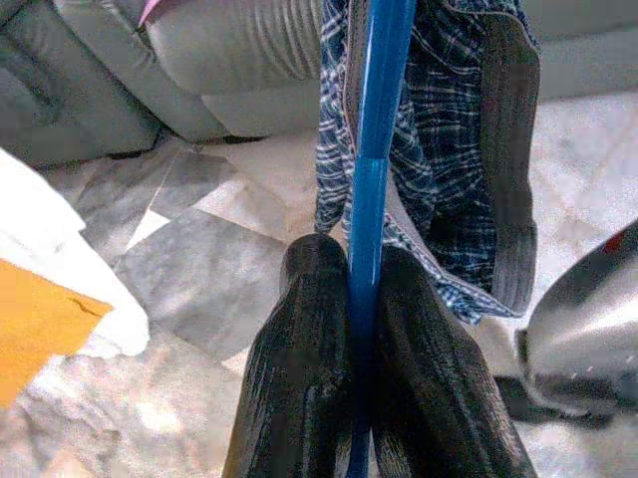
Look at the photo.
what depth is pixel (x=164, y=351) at 90.3 cm
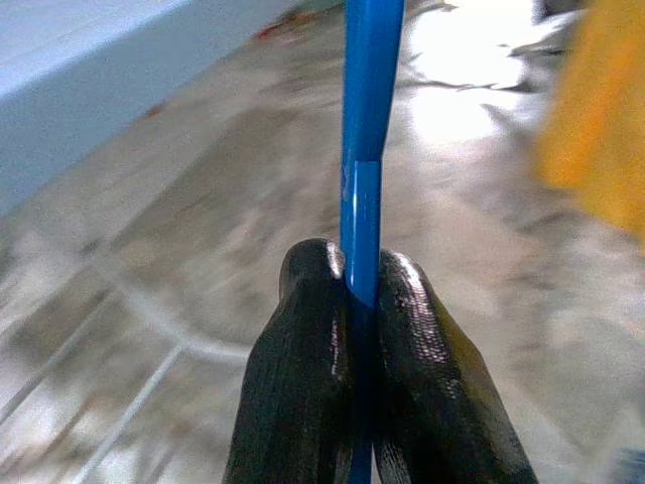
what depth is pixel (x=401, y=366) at 6.3 cm
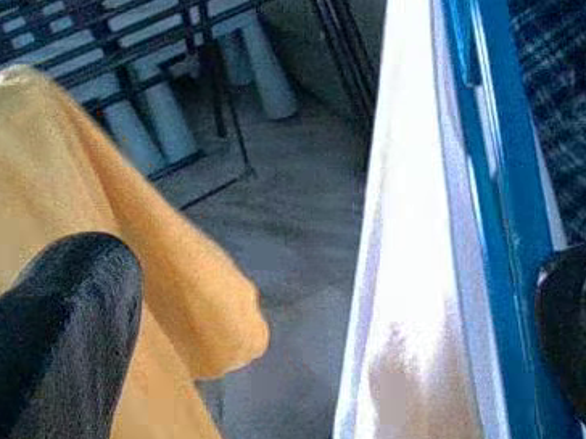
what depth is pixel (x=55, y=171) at 24.5 cm
